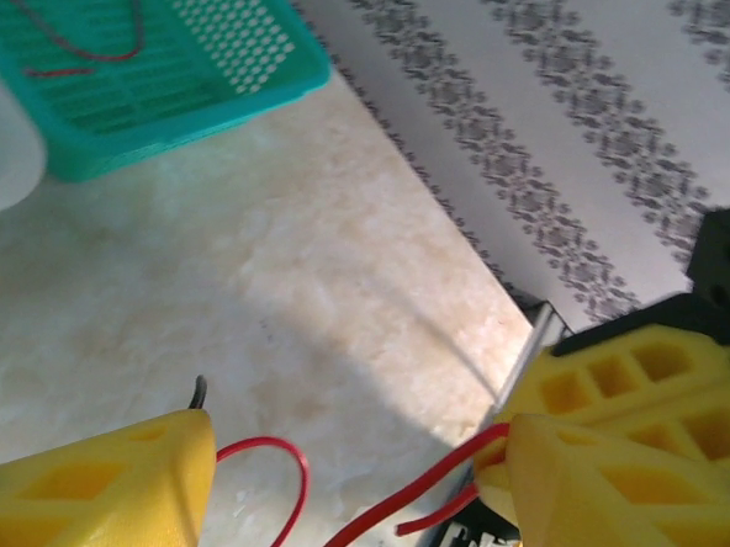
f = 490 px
> How far in the gripper's pointing direction does the white basket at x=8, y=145 lie beyond the fingertips? Reply in plain English.
I'd say 0.181 metres.
> In the left-right direction, how far is the white basket from the fingers? Reply in plain English.
For the white basket: 0.185 metres to the left.
> Based on the hand-eye camera, up or down to aim at the white basket? Reply in plain English.
Up from the camera's view.
